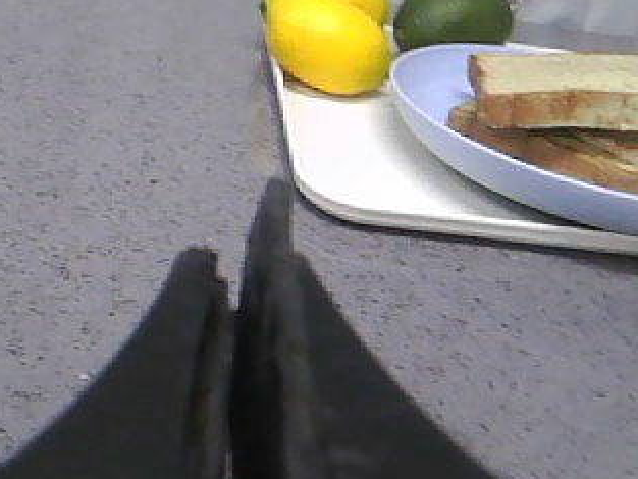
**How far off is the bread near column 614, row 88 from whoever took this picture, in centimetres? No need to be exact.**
51

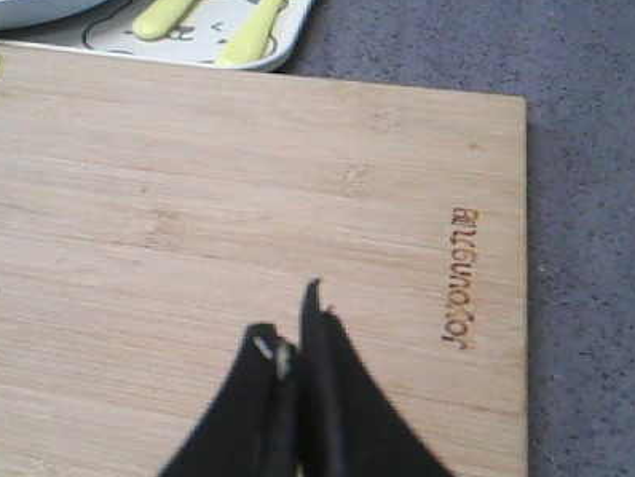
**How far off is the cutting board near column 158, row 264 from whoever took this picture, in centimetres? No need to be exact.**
30

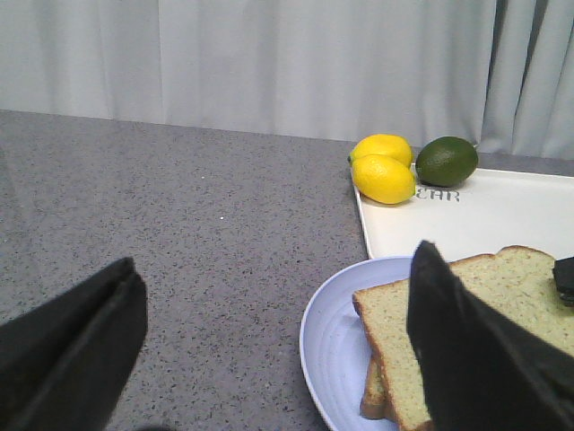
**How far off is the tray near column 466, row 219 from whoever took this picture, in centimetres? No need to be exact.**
53

